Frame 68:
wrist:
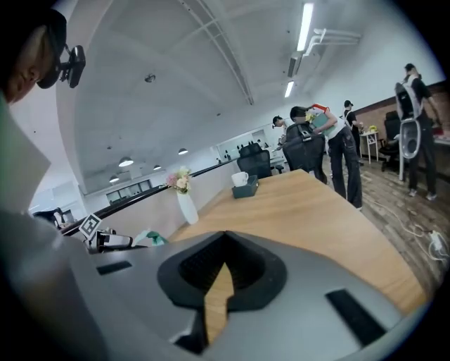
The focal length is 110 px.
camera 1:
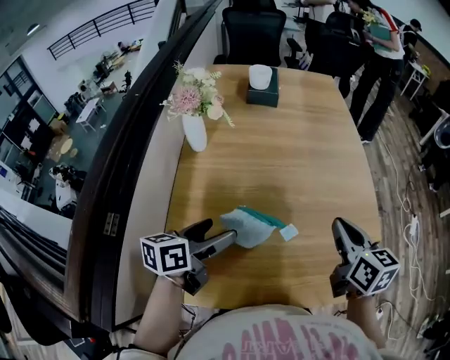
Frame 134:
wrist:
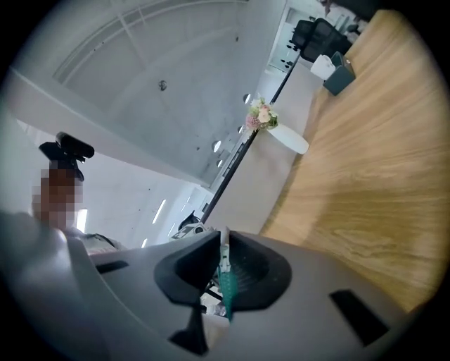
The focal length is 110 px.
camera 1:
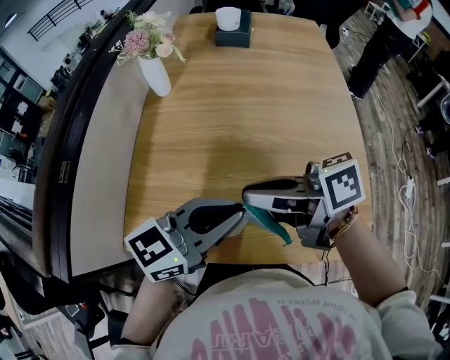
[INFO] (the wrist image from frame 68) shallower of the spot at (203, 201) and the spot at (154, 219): The spot at (154, 219)
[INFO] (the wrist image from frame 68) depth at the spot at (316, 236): 21.9 centimetres
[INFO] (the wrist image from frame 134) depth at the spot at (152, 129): 248.6 centimetres
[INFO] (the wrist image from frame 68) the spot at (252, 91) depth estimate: 355.0 centimetres
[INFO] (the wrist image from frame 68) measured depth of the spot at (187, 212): 54.1 centimetres
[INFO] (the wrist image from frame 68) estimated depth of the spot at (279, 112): 424.1 centimetres
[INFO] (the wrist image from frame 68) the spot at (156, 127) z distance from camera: 368.7 centimetres
